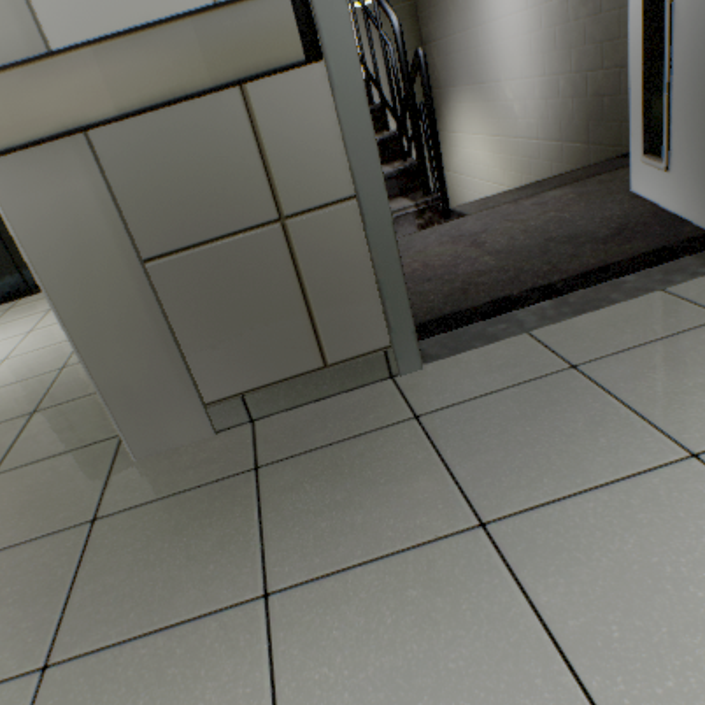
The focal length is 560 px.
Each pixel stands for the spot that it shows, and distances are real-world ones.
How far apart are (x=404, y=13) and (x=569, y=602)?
7671mm

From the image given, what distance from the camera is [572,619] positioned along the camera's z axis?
97 centimetres

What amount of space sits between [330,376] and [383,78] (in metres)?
6.55

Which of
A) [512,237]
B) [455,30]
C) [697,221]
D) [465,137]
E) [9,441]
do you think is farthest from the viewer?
[465,137]

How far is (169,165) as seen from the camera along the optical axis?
1572 millimetres

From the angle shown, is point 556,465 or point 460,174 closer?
point 556,465

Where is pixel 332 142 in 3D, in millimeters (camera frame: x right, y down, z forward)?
(-60, -587, 1637)

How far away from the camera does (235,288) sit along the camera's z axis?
173cm

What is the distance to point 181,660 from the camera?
42.6 inches

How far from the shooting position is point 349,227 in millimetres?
1734

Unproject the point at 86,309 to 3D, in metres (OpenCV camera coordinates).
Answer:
(-0.78, -0.12, 1.64)

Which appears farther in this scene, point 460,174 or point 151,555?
point 460,174

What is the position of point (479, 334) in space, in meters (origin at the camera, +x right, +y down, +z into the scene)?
(0.46, -0.06, 2.07)

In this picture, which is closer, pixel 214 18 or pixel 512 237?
pixel 214 18

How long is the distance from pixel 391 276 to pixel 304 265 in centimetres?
28

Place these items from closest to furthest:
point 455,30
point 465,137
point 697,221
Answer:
point 697,221 < point 455,30 < point 465,137

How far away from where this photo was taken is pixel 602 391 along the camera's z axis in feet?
5.15

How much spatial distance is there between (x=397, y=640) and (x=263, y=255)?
1.14 meters

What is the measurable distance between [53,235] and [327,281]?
2.58ft

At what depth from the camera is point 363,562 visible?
1.21 metres

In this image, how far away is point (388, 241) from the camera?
1.75 m

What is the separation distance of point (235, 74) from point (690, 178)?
1.97 m

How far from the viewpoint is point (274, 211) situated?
167cm
